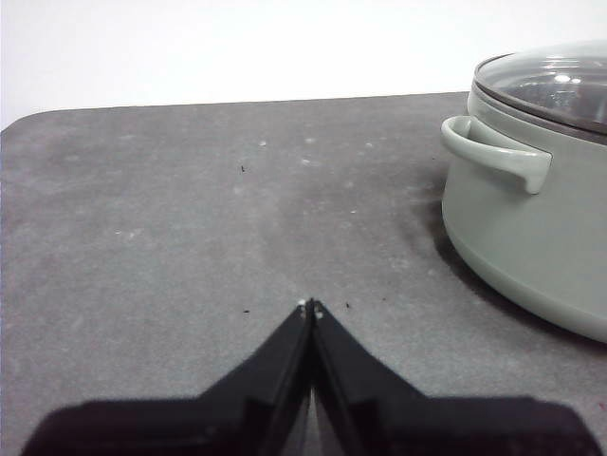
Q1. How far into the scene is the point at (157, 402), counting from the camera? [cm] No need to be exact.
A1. 6 centimetres

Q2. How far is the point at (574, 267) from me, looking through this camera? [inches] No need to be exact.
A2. 10 inches

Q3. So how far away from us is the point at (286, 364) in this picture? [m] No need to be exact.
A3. 0.09 metres

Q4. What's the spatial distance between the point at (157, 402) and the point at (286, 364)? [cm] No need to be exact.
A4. 4 centimetres

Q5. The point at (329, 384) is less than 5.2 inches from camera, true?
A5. Yes

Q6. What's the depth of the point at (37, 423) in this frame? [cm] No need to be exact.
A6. 23 centimetres

